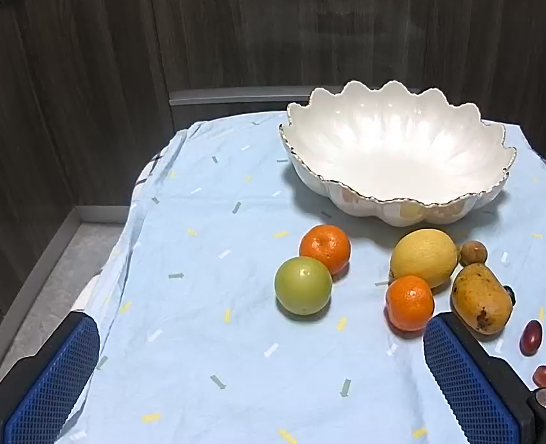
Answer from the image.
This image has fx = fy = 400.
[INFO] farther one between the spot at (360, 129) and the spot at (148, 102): the spot at (148, 102)
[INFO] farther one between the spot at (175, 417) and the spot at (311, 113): the spot at (311, 113)
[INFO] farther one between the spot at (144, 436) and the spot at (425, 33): the spot at (425, 33)
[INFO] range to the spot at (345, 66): 79 cm
